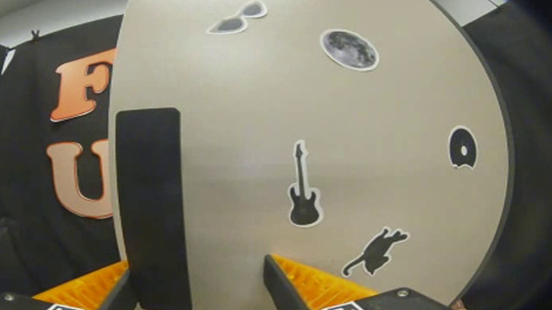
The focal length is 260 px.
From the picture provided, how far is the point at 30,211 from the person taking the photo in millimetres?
423

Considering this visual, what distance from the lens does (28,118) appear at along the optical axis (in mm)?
441

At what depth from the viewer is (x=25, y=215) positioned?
411 mm

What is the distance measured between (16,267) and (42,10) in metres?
1.200

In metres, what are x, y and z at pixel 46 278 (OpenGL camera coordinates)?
(-0.611, -0.409, -0.416)

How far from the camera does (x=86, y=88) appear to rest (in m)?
0.546

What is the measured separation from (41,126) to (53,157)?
0.368 feet

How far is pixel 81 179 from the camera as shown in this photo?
51.6 cm

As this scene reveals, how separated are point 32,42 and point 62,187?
2.208 feet

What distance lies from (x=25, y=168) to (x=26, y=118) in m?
0.166

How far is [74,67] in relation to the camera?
0.527 m

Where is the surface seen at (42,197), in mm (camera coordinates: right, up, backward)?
(-595, -127, -449)

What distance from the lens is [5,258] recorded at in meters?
0.339

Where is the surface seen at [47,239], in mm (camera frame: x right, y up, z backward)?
(-588, -265, -439)

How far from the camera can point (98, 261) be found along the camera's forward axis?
525 mm

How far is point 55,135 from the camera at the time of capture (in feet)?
1.585

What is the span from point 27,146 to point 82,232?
0.316m
